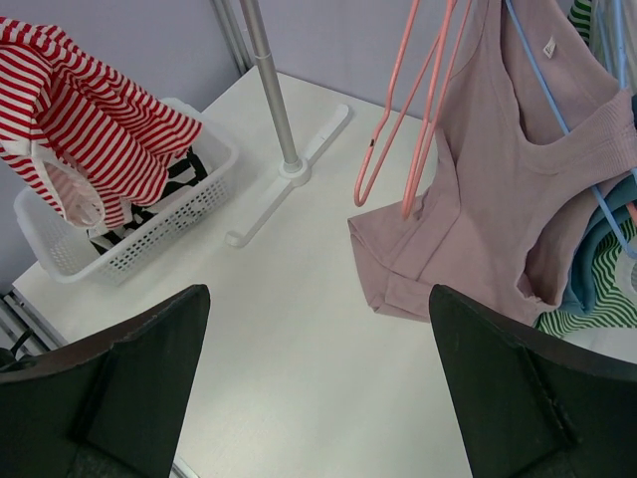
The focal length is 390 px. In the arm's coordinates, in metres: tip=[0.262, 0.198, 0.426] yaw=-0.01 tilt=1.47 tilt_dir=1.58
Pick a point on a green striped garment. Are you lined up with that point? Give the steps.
Green striped garment: at (613, 311)
Where the gripper would land if lowered straight down: (375, 443)
Offset right in the picture ~ 0.236 m
Offset up in the picture ~ 0.082 m
Picture right, in the arm's axes = (cos(yaw), sin(yaw)) = (cos(-0.01), sin(-0.01)) = (1.000, -0.010)
Picture up, in the arm's axes = (-sin(yaw), cos(yaw)) = (0.010, 1.000)
Move = offset right * picture right + offset up * picture up = 0.236 * (1.000, -0.010) + 0.082 * (0.010, 1.000) = (0.237, 0.080) m
Target = tip + move = (0.262, 0.198) + (0.237, 0.080) = (0.499, 0.278) m
Distance to move = sqrt(0.237**2 + 0.080**2) = 0.250 m
Lined up (within 0.02 m)? 0.250 >= 0.02, so no
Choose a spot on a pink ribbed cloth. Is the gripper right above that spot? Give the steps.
Pink ribbed cloth: at (494, 233)
Where the gripper would land if lowered straight down: (375, 443)
Offset right in the picture ~ 0.184 m
Offset up in the picture ~ 0.240 m
Picture right, in the arm's axes = (cos(yaw), sin(yaw)) = (cos(-0.01), sin(-0.01)) = (1.000, -0.010)
Picture up, in the arm's axes = (-sin(yaw), cos(yaw)) = (0.010, 1.000)
Move = offset right * picture right + offset up * picture up = 0.184 * (1.000, -0.010) + 0.240 * (0.010, 1.000) = (0.186, 0.238) m
Target = tip + move = (0.262, 0.198) + (0.186, 0.238) = (0.448, 0.436) m
Distance to move = sqrt(0.186**2 + 0.238**2) = 0.302 m
Lined up (within 0.02 m)? 0.302 >= 0.02, so no
